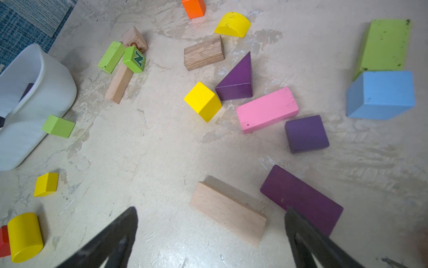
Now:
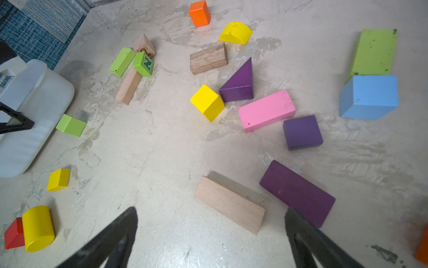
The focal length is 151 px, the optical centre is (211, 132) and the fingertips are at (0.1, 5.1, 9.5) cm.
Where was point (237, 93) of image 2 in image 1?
[235, 91]
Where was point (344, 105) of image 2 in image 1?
[352, 105]
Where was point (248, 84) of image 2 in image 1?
[247, 81]
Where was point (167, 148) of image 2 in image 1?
[161, 150]
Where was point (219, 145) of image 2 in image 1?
[216, 148]
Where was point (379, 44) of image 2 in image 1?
[391, 36]
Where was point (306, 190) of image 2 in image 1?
[311, 198]
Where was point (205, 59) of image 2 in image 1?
[201, 54]
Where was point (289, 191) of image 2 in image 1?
[291, 198]
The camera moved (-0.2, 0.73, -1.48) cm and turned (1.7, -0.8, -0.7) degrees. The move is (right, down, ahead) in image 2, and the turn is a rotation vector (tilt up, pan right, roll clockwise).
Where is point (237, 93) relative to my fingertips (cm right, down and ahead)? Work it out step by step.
Match in image 1: (235, 91)
Lens distortion: small
With the camera's turn undone = (235, 91) rotated by (-1.7, 0.8, 0.7) degrees = (237, 96)
Disparity in y = 96 - 93 = 3 px, too small to triangulate
Estimated depth ≈ 19.8 cm
Right of the camera ≈ 3.4 cm
Down from the camera ≈ -4.8 cm
Offset = (right, down, depth) - fingertips = (3.4, -4.8, 19.8) - (0.1, 5.1, 9.5) = (3.3, -9.9, 10.3) cm
Between the fingers? no
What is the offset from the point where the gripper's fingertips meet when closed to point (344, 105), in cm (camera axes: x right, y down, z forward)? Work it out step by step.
Match in image 1: (352, 105)
Lens distortion: small
With the camera's turn undone = (352, 105) rotated by (-1.7, 0.8, 0.7) degrees = (356, 111)
Disparity in x = 356 - 344 = 12 px
Pixels from centre = 356 - 211 = 145 px
Depth = (focal length × move right - pixels from centre × move ahead) / disparity = (151 × (-0.2) - 145 × (-1.48)) / 12 = (-30.2 - (-214.6)) / 12 = 184.4 / 12 = 15.4 cm
Right of the camera ≈ 13.6 cm
Down from the camera ≈ -2.6 cm
Offset = (right, down, depth) - fingertips = (13.6, -2.6, 15.4) - (0.1, 5.1, 9.5) = (13.5, -7.7, 5.9) cm
Between the fingers? no
